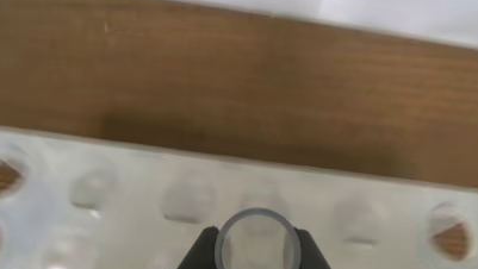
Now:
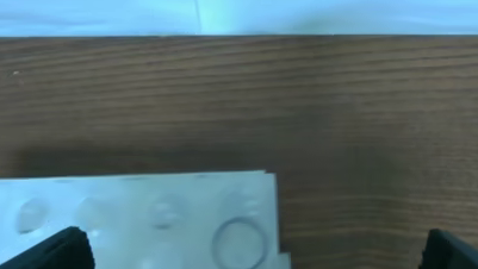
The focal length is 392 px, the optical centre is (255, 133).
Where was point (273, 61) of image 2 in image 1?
[396, 64]
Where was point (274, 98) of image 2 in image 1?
[398, 105]
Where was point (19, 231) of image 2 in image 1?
[173, 222]
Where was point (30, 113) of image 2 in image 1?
[120, 77]
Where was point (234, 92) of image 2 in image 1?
[353, 91]
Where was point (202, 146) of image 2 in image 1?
[317, 146]
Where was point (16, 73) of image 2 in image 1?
[105, 29]
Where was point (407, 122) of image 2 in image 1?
out of view
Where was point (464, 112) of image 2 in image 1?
out of view
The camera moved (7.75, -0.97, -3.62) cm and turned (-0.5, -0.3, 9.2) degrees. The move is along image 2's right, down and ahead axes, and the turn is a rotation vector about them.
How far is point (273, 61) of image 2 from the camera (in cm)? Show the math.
In image 1: (396, 64)
Lens distortion: small
With the camera's turn undone = (396, 64) rotated by (0.5, 0.3, -9.2) degrees = (385, 38)
Disparity in x = 385 - 273 = 112 px
Pixels from centre = 385 - 255 = 130 px
Depth = (focal length * move right - pixels from centre * move ahead) / disparity = (392 * 7.75 - 130 * (-3.62)) / 112 = (3038 - (-470.6)) / 112 = 3508.6 / 112 = 31.3 cm
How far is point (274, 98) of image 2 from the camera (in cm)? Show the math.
In image 1: (398, 105)
Lens distortion: small
With the camera's turn undone = (398, 105) rotated by (0.5, 0.3, -9.2) degrees = (394, 79)
Disparity in x = 394 - 274 = 120 px
Pixels from centre = 394 - 255 = 139 px
Depth = (focal length * move right - pixels from centre * move ahead) / disparity = (392 * 7.75 - 139 * (-3.62)) / 120 = (3038 - (-503.18)) / 120 = 3541.18 / 120 = 29.5 cm
